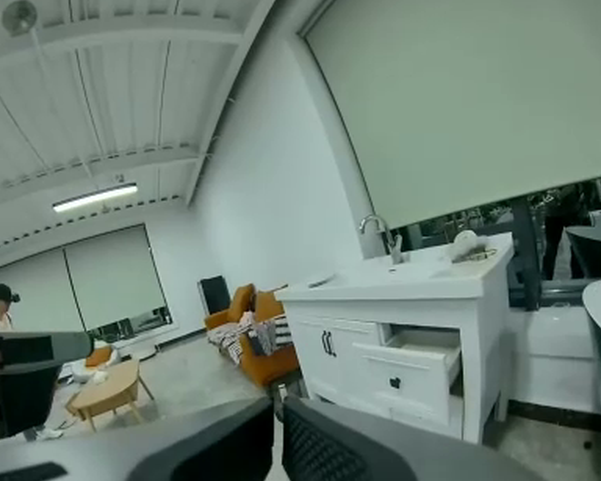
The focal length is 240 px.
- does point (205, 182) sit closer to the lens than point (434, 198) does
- No
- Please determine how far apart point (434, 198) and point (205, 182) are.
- I'd say 3.51 meters.
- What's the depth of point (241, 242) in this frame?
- 2.98 meters or so.
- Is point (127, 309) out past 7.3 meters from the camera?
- No
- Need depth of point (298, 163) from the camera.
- About 1.75 meters.
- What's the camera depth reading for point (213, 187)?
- Its depth is about 3.47 meters.
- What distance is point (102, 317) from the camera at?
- Estimated at 3.51 meters.
